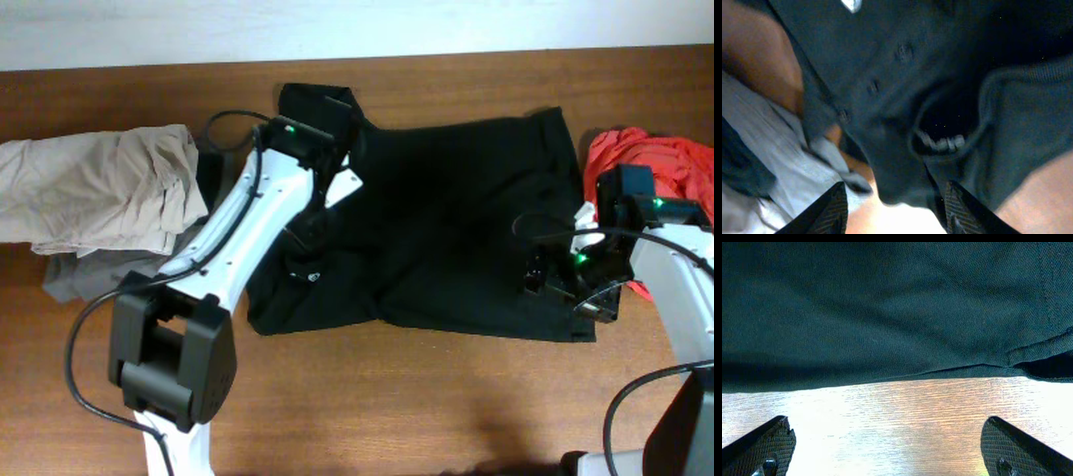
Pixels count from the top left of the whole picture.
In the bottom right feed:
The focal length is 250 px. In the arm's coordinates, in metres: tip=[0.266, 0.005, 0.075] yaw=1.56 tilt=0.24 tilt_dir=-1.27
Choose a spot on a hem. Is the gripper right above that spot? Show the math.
Hem: at (896, 374)
Where the gripper would land: (915, 332)
Offset right in the picture ≈ -0.013 m
Offset up in the picture ≈ -0.035 m
Picture right, in the arm's axes = (cos(yaw), sin(yaw)) = (cos(1.56), sin(1.56)) = (0.011, 1.000)
Picture up, in the arm's axes = (-sin(yaw), cos(yaw)) = (-1.000, 0.011)
Move = offset right × picture right + offset up × picture up = -0.013 × (0.011, 1.000) + (-0.035) × (-1.000, 0.011) = (0.035, -0.013) m
Target = tip + move = (0.266, 0.005) + (0.035, -0.013) = (0.301, -0.008) m
Length of the move = √(0.035² + (-0.013)²) = 0.037 m
Lined up (within 0.02 m)? 0.037 ≥ 0.02, so no
